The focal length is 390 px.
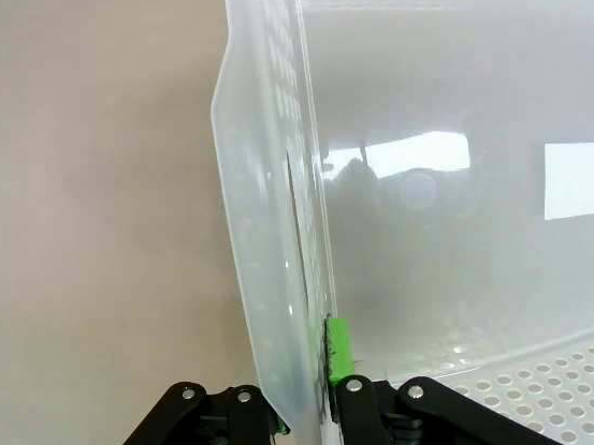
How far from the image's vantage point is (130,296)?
0.19 metres

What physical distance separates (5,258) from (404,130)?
23.1cm

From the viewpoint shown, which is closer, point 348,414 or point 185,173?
point 348,414

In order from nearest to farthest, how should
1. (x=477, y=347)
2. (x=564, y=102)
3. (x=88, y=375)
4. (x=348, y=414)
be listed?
(x=348, y=414), (x=564, y=102), (x=477, y=347), (x=88, y=375)

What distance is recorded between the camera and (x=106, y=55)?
155mm

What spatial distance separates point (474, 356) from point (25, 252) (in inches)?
9.95

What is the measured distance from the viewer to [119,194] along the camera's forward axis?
0.566 feet

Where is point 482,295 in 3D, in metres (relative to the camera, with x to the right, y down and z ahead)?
(0.087, 0.034, 0.166)

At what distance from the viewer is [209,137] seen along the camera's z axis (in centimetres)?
16.2

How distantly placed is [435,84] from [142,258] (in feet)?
0.51

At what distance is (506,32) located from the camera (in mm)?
136

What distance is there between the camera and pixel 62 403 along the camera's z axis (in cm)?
21.7

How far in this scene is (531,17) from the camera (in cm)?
13.3

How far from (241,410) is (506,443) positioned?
67mm

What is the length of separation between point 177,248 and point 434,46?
144 millimetres

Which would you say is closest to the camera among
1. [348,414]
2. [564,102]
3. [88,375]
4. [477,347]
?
[348,414]

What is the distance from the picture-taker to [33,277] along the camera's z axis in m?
0.19

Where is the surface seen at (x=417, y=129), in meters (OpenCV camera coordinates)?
(0.048, -0.038, 0.149)

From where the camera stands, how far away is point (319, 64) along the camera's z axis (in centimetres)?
14.4

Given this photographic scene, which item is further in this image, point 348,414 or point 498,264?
point 498,264

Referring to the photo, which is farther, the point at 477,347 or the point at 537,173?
the point at 477,347

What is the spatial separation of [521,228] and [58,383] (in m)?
0.29

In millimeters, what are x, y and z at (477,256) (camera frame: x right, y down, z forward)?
(81, 15, 161)
